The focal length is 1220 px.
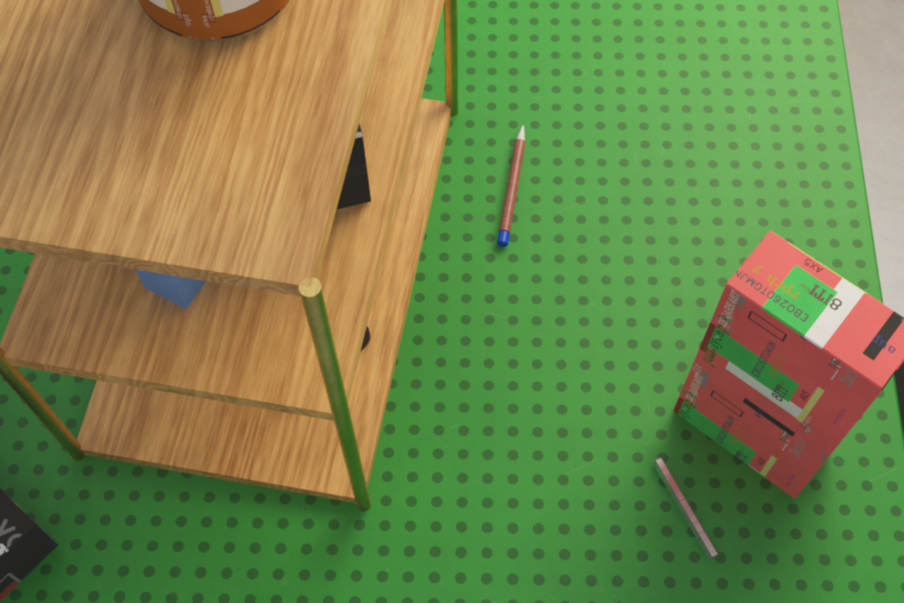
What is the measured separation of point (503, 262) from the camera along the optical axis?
826mm

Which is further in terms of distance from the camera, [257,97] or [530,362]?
[530,362]

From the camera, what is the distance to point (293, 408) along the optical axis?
62.0 cm

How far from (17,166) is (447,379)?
0.34 meters

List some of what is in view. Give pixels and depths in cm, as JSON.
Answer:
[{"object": "box", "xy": [789, 363], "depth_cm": 63.4}]

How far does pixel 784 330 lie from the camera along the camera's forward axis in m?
0.61

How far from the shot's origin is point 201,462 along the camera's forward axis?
754 millimetres

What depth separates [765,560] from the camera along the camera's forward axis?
73.4cm

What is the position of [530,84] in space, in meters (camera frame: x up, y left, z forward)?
(0.159, -0.058, 0.892)

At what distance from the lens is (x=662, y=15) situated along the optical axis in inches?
36.20

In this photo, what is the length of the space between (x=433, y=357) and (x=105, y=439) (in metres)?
0.21

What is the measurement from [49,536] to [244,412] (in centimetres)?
13.6

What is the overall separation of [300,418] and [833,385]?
1.066 feet

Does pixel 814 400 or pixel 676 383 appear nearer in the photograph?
pixel 814 400

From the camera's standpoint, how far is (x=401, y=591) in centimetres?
72.7

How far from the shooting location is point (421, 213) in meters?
0.83

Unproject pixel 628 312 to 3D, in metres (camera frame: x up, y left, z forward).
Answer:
(-0.007, -0.117, 0.808)

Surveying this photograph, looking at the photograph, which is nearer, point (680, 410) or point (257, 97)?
point (257, 97)
